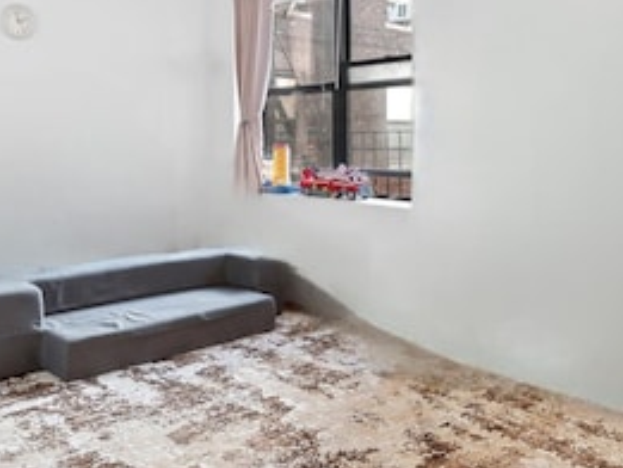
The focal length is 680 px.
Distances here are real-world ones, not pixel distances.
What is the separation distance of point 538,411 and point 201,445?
1.49 metres

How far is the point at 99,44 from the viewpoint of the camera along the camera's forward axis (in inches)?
188

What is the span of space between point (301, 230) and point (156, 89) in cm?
163

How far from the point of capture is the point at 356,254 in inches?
173

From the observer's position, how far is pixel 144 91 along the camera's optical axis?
507 cm

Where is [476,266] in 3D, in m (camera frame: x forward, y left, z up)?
(3.71, -0.87, -0.15)

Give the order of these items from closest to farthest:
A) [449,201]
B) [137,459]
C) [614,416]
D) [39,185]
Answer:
[137,459], [614,416], [449,201], [39,185]

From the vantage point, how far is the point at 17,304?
11.1 feet

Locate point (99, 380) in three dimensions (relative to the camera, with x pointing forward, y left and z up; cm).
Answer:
(340, 106, -71)

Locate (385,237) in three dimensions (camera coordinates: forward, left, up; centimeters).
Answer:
(420, -44, 0)

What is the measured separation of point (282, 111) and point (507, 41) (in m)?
2.01

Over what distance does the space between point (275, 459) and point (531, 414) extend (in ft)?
3.96

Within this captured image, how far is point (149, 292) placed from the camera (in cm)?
427

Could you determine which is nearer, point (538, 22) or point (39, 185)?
point (538, 22)

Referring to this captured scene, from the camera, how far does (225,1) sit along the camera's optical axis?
515 cm

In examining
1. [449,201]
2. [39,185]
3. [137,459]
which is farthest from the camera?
[39,185]

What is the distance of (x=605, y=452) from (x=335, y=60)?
9.64ft

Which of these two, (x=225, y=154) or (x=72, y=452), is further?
(x=225, y=154)

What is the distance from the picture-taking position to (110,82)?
4.88 meters

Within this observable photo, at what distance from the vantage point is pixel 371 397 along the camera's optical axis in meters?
3.27

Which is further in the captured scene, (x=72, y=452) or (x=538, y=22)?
(x=538, y=22)

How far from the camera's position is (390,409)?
10.3 ft

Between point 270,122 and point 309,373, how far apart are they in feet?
7.27
